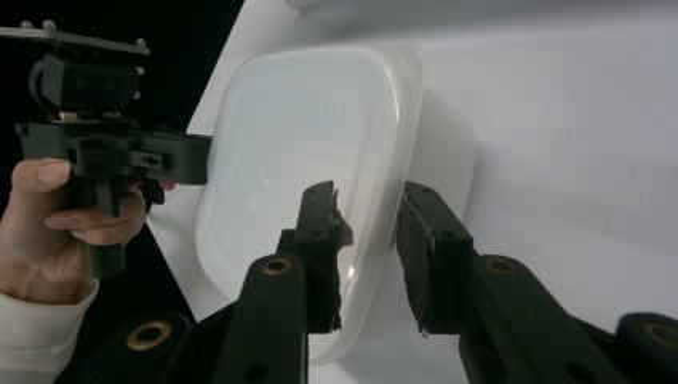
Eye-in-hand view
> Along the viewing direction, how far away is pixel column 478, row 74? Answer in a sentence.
Pixel column 478, row 74 lies at roughly 0.174 meters from the camera.
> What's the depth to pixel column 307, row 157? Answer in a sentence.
Pixel column 307, row 157 lies at roughly 0.117 meters from the camera.
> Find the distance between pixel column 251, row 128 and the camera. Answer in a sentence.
Pixel column 251, row 128 is at a depth of 0.165 meters.
